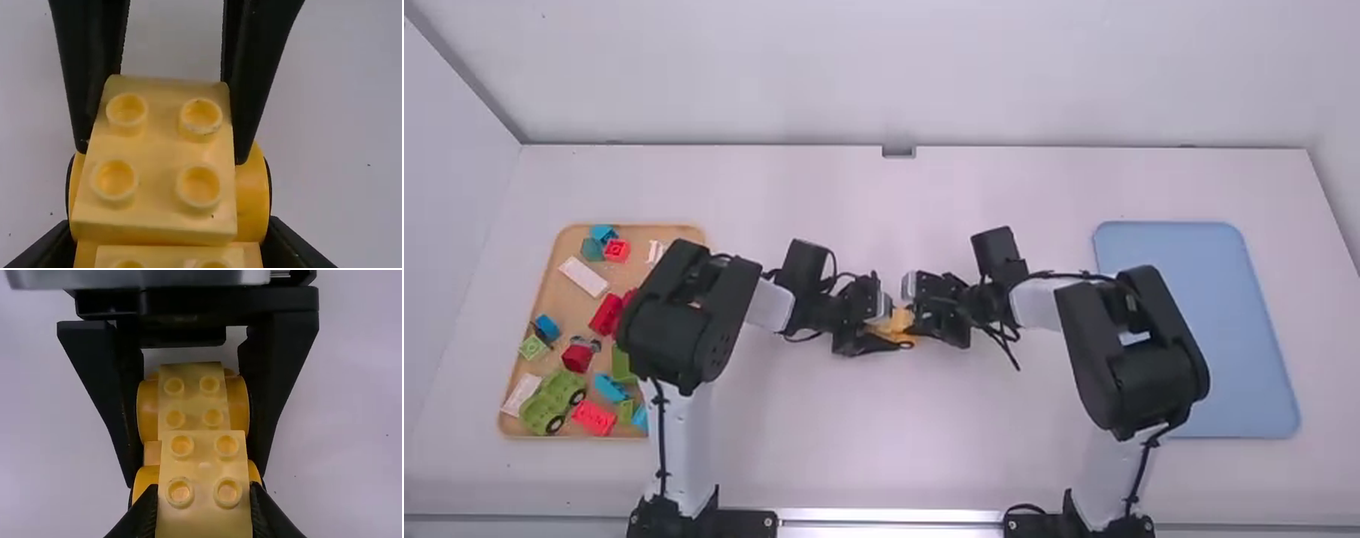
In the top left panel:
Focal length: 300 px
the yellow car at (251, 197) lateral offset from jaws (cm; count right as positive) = +2.2
